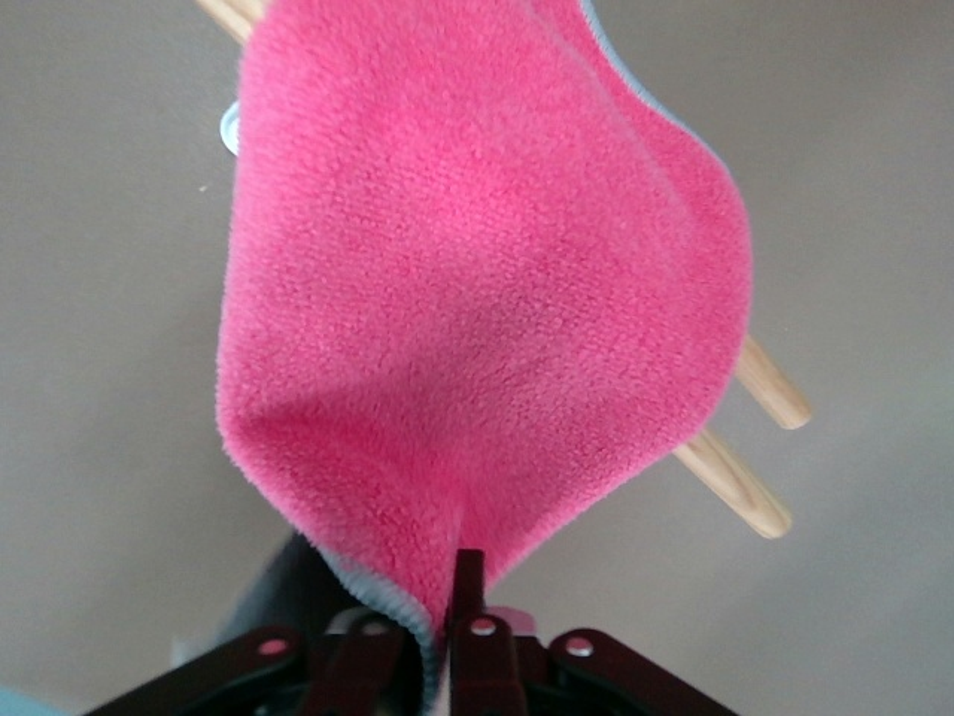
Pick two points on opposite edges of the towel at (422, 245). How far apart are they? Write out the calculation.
Real size ≈ 14.5 cm
Endpoints: (249, 41), (622, 481)
Size in pixels = sqrt((622 - 249)^2 + (481 - 41)^2) = 577 px
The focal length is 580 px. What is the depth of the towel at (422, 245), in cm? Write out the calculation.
Depth = focal length * real size / size in pixels = 580 * 14.5 / 577 = 14.6 cm
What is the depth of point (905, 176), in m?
0.32
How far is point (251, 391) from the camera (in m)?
0.13
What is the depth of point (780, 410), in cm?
22.5
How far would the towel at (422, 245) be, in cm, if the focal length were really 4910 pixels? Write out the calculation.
Depth = focal length * real size / size in pixels = 4910 * 14.5 / 577 = 123.4 cm
